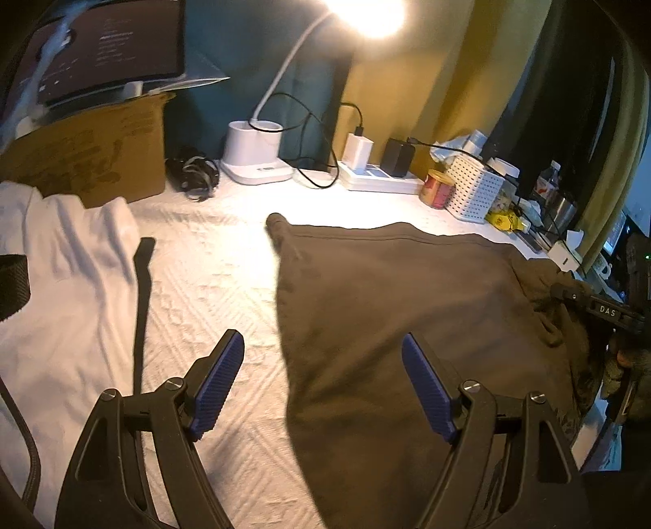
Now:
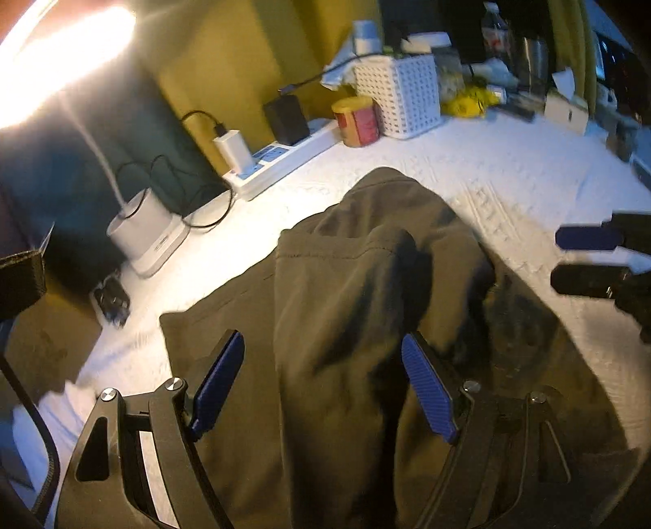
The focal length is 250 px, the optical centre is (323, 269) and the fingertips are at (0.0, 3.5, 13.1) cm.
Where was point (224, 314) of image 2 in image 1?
[332, 244]
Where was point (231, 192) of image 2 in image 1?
[336, 176]
